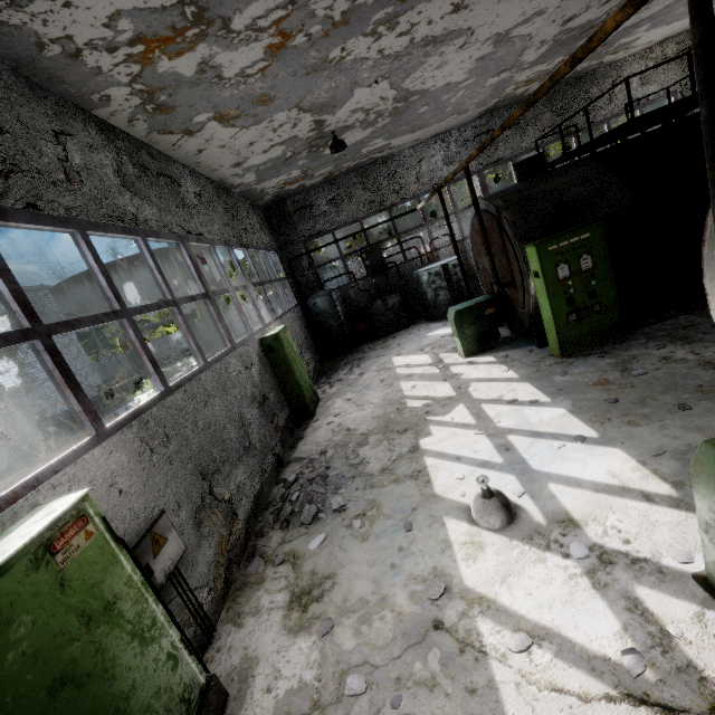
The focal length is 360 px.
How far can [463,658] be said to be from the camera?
3035 millimetres

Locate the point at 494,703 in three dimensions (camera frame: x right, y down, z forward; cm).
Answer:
(103, 260, 269)

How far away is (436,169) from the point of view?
586 inches

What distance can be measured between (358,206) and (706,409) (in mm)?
13569

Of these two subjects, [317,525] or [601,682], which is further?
[317,525]

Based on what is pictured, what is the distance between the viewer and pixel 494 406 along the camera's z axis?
22.1ft

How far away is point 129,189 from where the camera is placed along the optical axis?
579cm

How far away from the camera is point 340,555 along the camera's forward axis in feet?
15.2

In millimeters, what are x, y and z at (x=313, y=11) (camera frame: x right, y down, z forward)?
(-646, -5059, 5230)

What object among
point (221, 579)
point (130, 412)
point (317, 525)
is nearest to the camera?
point (130, 412)

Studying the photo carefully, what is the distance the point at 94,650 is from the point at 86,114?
6.78 m

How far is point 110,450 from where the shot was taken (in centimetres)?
373

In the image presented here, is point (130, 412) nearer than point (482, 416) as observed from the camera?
Yes

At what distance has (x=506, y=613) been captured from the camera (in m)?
3.24

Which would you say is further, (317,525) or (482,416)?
(482,416)

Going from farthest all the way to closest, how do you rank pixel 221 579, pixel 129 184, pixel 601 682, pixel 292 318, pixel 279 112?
1. pixel 292 318
2. pixel 279 112
3. pixel 129 184
4. pixel 221 579
5. pixel 601 682

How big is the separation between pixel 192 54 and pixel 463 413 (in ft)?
23.7

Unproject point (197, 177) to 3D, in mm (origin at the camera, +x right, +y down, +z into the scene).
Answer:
(-4004, -4507, 8930)

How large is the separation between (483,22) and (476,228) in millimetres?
4152

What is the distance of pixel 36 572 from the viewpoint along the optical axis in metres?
2.32

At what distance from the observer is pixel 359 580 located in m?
4.17

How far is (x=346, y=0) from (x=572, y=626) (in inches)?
318

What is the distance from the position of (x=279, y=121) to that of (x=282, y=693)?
984 cm
